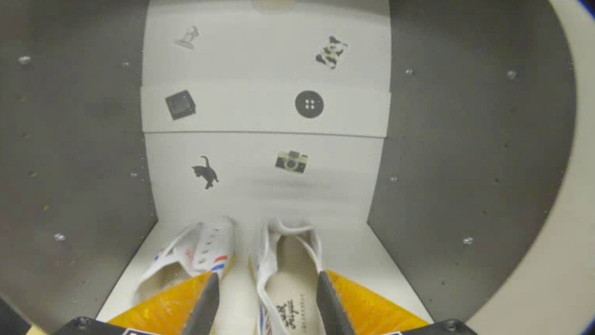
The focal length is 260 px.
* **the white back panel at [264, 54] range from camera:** 304 millimeters
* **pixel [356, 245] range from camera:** 351 millimeters
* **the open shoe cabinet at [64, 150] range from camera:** 149 millimeters
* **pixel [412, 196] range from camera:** 289 millimeters
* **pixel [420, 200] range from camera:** 271 millimeters
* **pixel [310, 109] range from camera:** 334 millimeters
